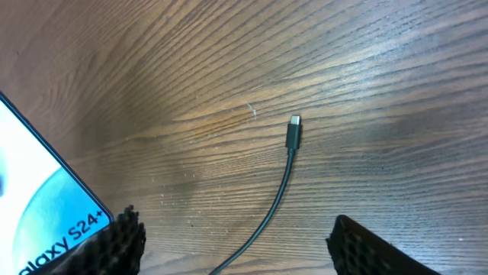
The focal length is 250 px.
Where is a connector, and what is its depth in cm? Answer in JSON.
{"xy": [293, 133], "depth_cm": 20.0}
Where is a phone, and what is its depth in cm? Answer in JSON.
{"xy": [55, 214], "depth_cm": 17.3}
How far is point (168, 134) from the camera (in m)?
0.285
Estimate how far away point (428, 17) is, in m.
0.151
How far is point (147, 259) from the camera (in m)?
0.355
